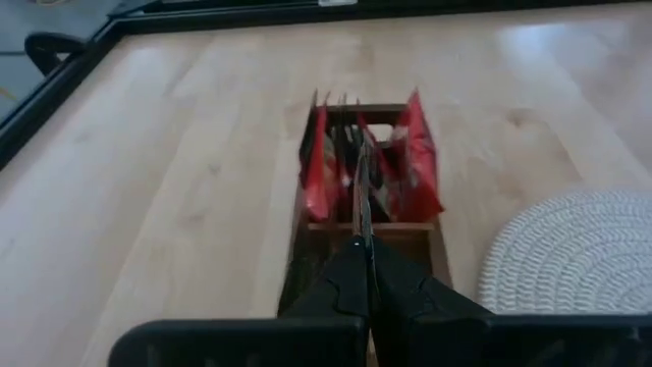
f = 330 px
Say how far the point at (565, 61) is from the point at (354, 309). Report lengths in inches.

16

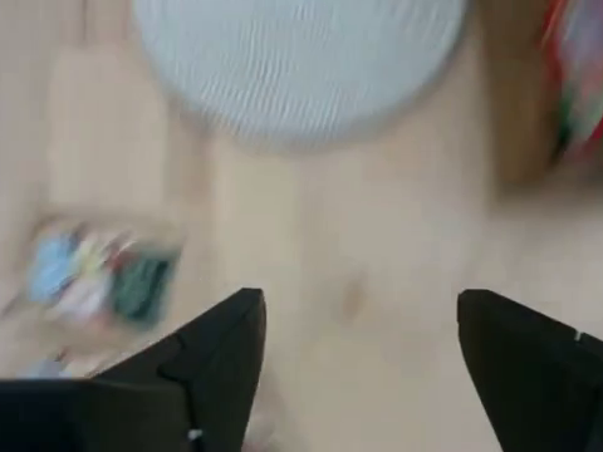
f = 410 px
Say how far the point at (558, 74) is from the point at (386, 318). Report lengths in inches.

6

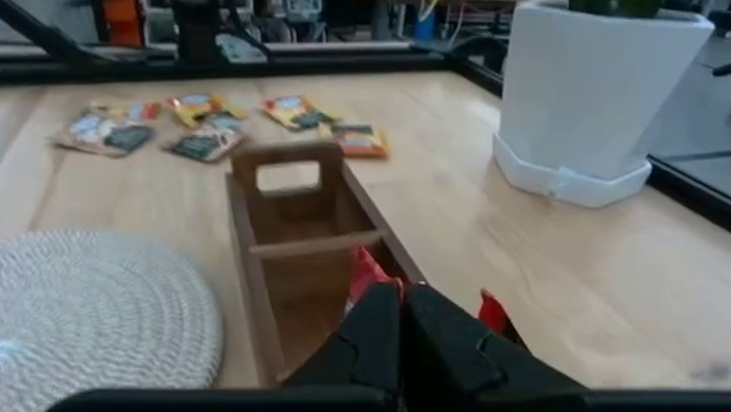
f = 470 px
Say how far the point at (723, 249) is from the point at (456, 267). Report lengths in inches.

8

